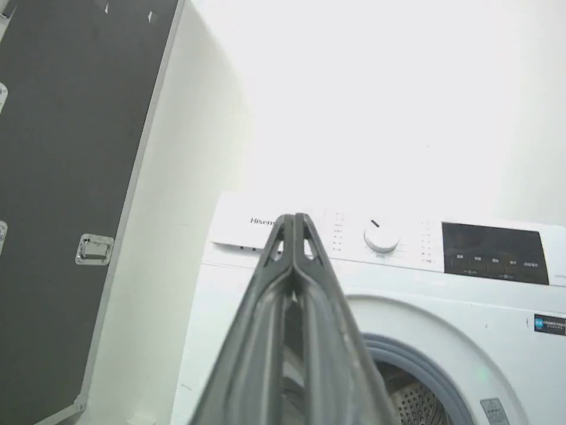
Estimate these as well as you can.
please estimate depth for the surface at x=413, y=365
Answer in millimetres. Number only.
416

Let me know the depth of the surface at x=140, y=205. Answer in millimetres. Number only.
942

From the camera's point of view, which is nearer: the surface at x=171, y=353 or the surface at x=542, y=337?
surface at x=542, y=337

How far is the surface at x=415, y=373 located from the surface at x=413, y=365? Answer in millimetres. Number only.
13

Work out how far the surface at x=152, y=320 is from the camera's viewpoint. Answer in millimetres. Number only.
1045

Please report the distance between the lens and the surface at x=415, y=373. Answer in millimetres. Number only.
417

